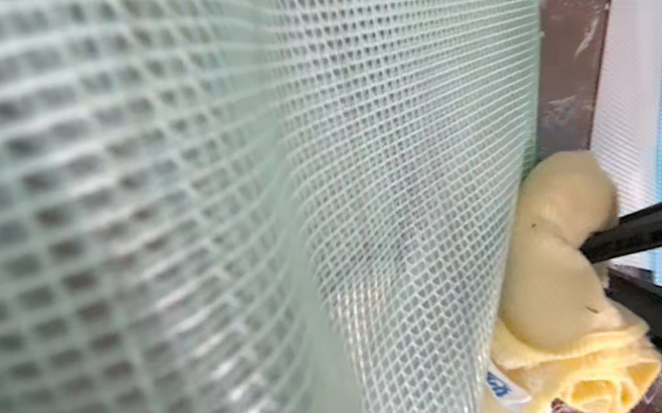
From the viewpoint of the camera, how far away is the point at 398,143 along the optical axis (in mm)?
155

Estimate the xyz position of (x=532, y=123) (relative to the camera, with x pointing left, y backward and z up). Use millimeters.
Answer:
(-86, -232, 33)

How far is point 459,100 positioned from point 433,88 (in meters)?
0.017

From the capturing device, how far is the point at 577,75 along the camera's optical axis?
26.7 centimetres

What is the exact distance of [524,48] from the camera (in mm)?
222

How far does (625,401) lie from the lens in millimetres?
194

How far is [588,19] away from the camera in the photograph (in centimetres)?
27.0

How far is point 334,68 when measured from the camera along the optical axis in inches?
5.21

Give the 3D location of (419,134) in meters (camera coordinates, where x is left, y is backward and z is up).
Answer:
(-0.027, -0.163, 0.020)

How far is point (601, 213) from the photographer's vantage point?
214 mm

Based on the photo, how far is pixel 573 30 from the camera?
26.0cm

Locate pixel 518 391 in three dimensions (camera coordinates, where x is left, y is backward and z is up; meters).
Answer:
(-0.065, -0.191, -0.059)

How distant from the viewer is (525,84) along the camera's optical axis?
223 millimetres

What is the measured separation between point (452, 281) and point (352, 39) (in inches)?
3.14
